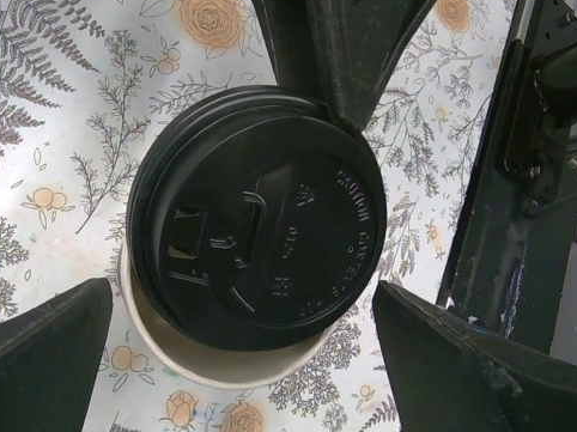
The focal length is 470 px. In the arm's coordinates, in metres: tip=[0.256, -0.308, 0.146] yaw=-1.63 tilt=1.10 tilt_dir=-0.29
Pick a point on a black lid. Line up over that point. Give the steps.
Black lid: at (257, 210)
Going straight down, the gripper lands at: (242, 292)
Gap right in the image: about -0.001 m
Gap up in the image: about 0.023 m
Image right, in the arm's axes = (cos(yaw), sin(yaw)) = (cos(-1.63), sin(-1.63)) = (-0.059, -0.998)
Image up, in the arm's axes = (-sin(yaw), cos(yaw)) = (0.998, -0.059)
Move = gap right * image right + gap up * image up = -0.001 * (-0.059, -0.998) + 0.023 * (0.998, -0.059) = (0.023, 0.000) m
New position = tip + move = (0.256, -0.308) + (0.023, 0.000) = (0.279, -0.308) m
Distance to move = sqrt(0.023^2 + 0.000^2) = 0.023 m
Lined up already (within 0.02 m)? 0.023 >= 0.02, so no
